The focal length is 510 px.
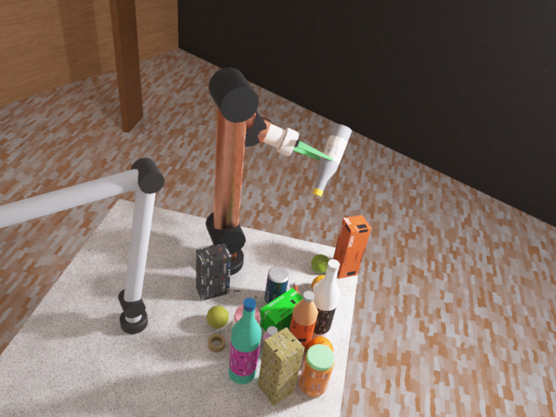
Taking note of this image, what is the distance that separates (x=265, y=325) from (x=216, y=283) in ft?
0.650

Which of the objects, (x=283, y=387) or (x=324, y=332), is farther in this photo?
(x=324, y=332)

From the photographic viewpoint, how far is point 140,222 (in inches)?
48.90

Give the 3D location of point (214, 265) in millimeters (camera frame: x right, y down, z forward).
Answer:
(-189, 171, 1505)

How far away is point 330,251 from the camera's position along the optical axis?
1818mm

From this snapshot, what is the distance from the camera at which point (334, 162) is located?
157.9cm

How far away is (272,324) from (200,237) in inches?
18.84

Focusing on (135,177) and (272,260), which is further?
(272,260)

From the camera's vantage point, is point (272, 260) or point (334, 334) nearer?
point (334, 334)

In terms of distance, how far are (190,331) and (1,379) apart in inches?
19.68

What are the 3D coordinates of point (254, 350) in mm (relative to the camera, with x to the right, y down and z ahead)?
(-60, 365, 1297)

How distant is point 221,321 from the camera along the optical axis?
147.6 centimetres

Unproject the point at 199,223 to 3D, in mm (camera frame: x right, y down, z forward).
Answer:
(-290, 55, 1859)

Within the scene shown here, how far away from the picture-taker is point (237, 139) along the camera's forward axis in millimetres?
1369

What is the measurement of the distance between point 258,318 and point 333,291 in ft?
0.716

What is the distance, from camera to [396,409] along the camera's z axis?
2346 millimetres

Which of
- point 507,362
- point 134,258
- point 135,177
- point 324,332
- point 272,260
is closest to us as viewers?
point 135,177

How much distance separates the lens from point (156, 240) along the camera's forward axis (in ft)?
5.807

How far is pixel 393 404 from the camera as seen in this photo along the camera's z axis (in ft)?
7.755

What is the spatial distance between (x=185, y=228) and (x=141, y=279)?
0.484 m

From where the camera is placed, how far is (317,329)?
57.96 inches

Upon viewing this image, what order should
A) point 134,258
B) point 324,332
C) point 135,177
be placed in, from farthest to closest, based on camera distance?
point 324,332 → point 134,258 → point 135,177

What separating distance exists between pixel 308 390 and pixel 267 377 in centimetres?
13.1
